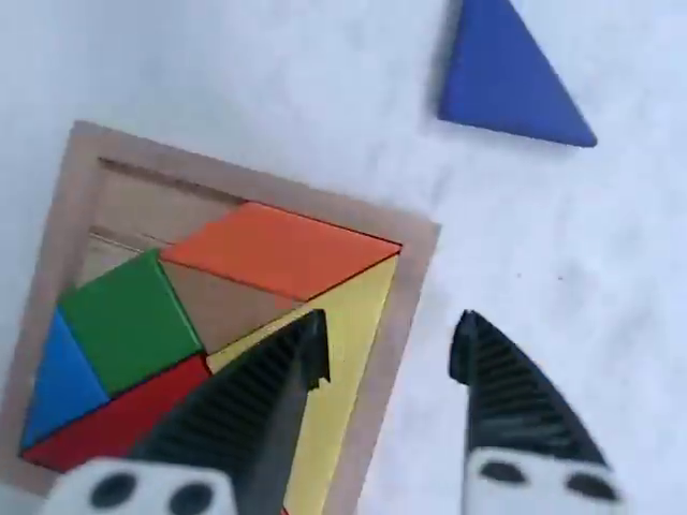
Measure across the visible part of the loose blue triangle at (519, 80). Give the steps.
Physical span ≈ 3.0 cm
Edge pixels: (509, 133), (529, 31)
Span in pixels = √((529 - 509)² + (133 - 31)²) = 104 px
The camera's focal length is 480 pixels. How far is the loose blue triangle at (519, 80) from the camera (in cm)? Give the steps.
Depth = focal length × physical span / span in pixels = 480 × 3.0 / 104 = 13.8 cm
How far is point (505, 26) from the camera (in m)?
0.142
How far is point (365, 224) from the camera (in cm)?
14.6
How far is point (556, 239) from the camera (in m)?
0.152
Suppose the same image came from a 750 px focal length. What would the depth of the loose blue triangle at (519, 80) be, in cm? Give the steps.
Depth = focal length × physical span / span in pixels = 750 × 3.0 / 104 = 21.6 cm
